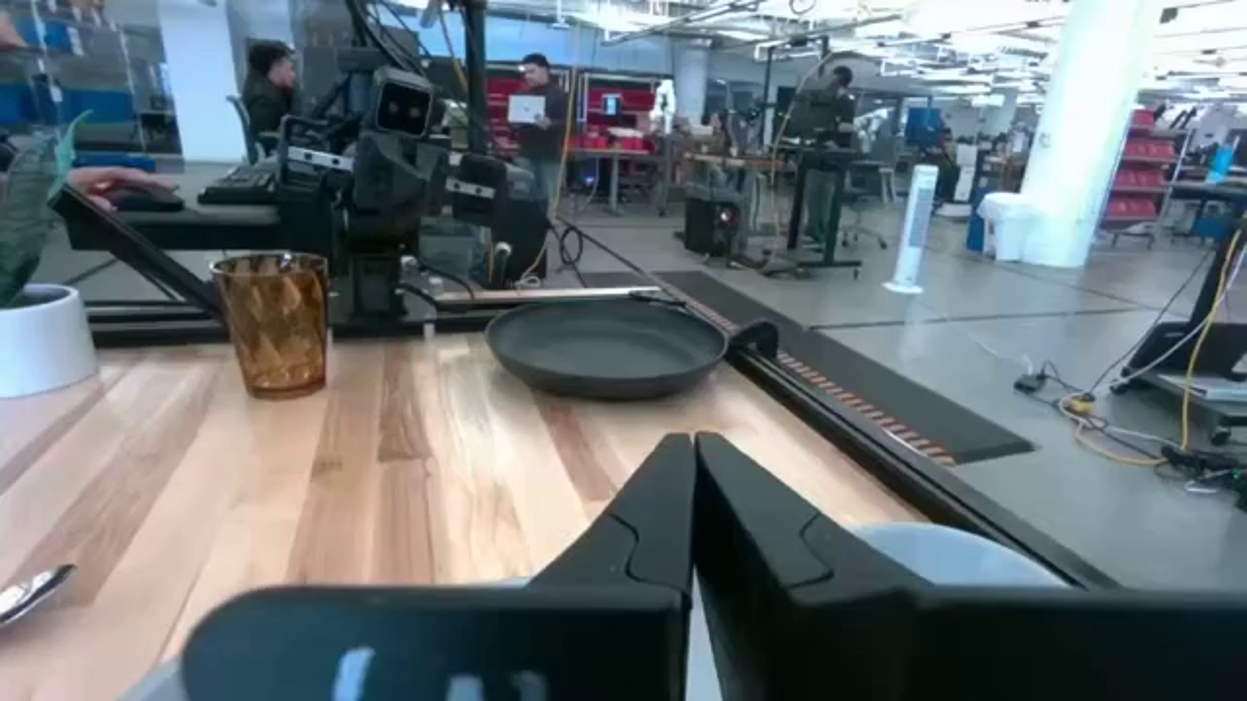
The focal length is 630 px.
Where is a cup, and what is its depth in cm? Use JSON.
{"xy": [269, 283], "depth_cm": 50.5}
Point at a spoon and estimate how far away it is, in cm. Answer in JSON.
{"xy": [24, 594], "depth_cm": 30.1}
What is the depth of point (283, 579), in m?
0.340
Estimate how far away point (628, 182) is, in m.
5.303
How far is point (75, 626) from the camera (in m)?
0.301
